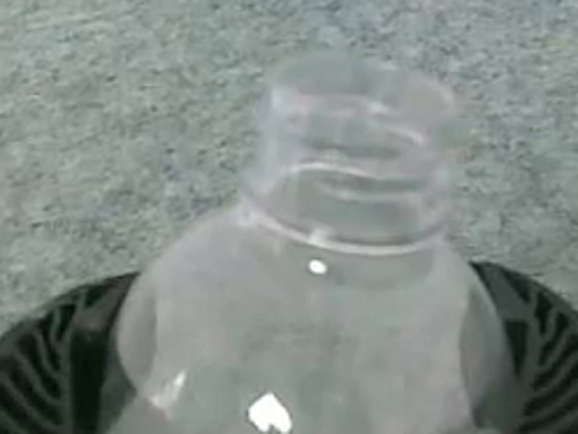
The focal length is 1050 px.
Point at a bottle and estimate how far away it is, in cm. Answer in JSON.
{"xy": [309, 370], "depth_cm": 11.1}
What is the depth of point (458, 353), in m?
0.115
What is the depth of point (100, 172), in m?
0.269
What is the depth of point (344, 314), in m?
0.115
